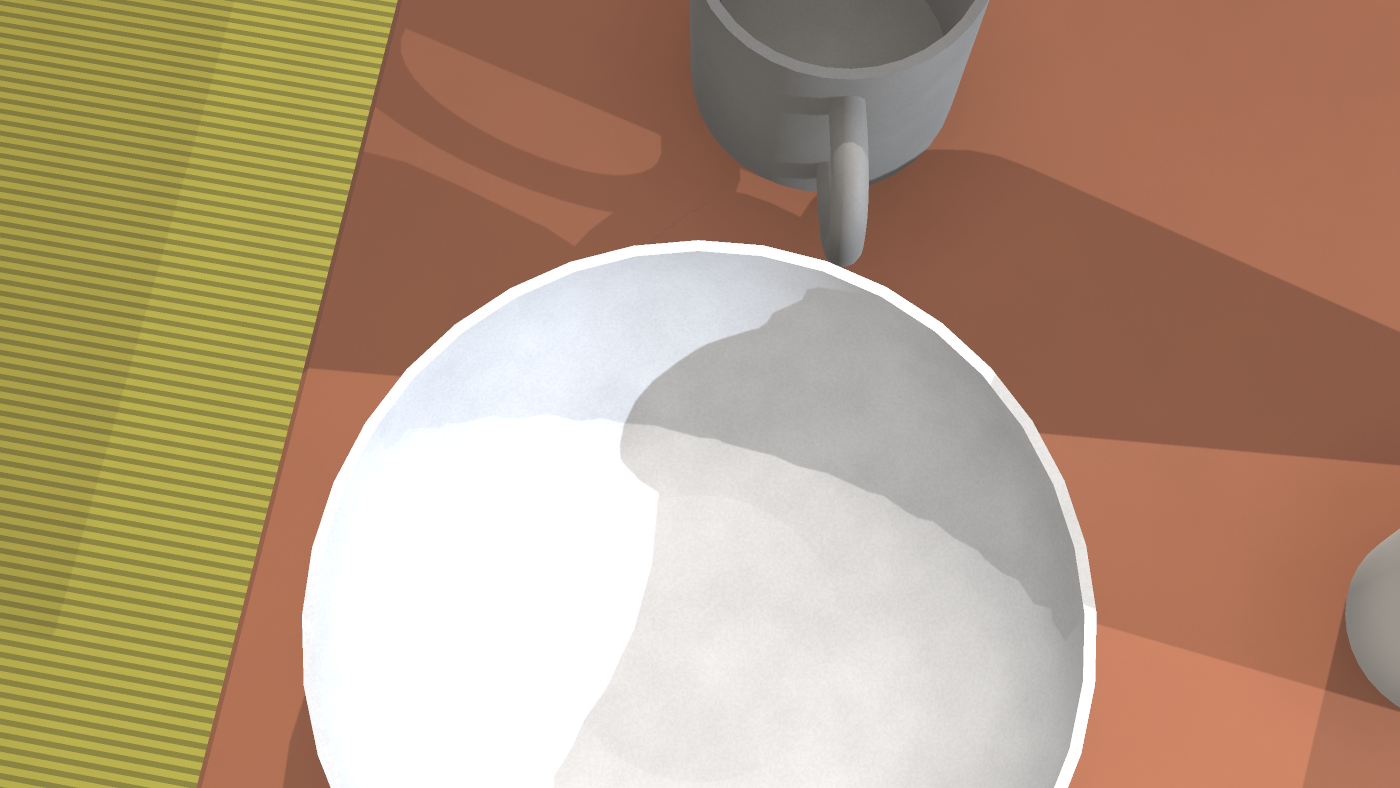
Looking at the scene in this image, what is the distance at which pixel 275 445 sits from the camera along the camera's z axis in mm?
1279

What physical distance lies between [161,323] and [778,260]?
101.4cm

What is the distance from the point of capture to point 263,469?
127.4 centimetres

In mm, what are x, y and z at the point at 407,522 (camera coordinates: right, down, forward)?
(-78, 34, 417)

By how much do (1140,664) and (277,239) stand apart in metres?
1.032

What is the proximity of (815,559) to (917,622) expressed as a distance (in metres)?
0.033

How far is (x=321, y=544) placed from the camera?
388 mm

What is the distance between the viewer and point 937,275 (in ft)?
1.516

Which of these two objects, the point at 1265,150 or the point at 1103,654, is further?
the point at 1265,150

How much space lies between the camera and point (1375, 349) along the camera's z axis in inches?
17.96

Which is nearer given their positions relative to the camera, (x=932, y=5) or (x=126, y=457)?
(x=932, y=5)

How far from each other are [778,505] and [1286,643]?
146 mm

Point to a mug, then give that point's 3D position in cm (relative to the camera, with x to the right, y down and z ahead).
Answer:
(806, 100), at (2.8, -7.7, 41.0)

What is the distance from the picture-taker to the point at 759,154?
455 millimetres

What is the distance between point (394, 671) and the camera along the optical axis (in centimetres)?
40.9

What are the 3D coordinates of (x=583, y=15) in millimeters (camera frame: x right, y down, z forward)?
(-36, -117, 484)

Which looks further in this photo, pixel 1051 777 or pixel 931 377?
pixel 931 377

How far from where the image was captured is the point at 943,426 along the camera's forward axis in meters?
0.421
